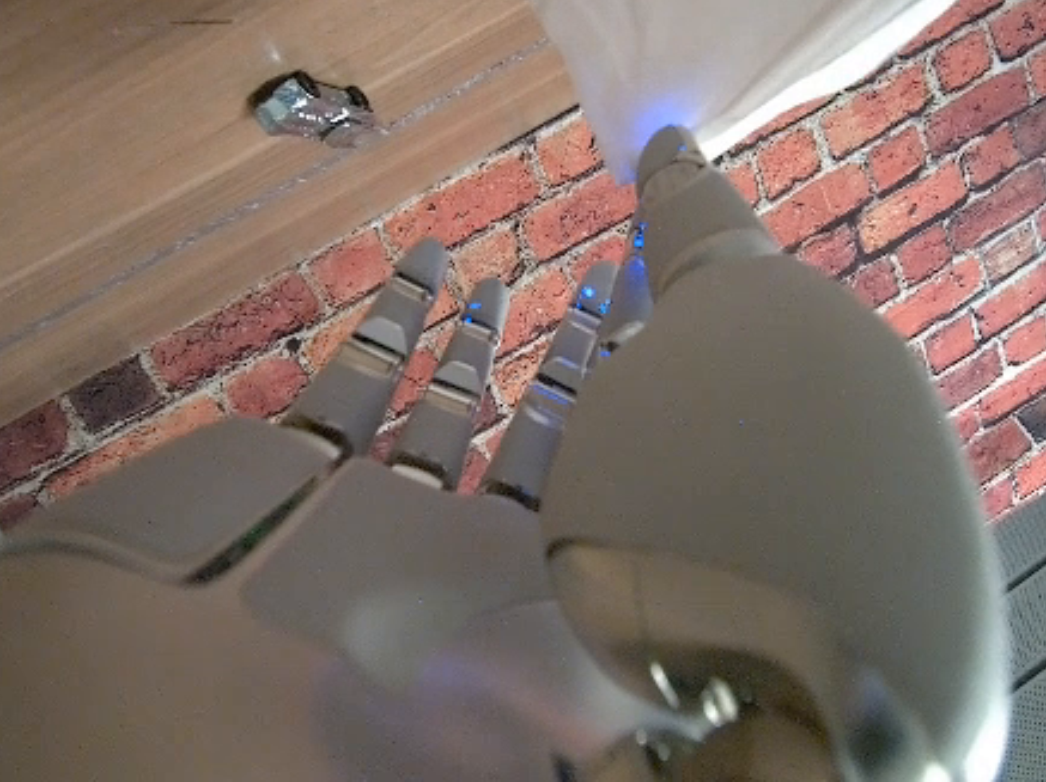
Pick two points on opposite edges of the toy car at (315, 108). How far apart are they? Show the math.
Physical span ≈ 2.6 cm
Edge pixels: (309, 137), (321, 81)
Span in the image = √((321 − 309)² + (137 − 81)²) = 57 px
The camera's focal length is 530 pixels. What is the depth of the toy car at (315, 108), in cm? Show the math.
Distance from the camera = focal length × physical span / span in the image = 530 × 2.6 / 57 = 24.2 cm
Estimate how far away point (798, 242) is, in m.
0.736
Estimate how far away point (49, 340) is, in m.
0.398
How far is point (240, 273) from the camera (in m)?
0.514
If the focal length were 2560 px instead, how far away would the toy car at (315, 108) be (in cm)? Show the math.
Distance from the camera = focal length × physical span / span in the image = 2560 × 2.6 / 57 = 116.8 cm
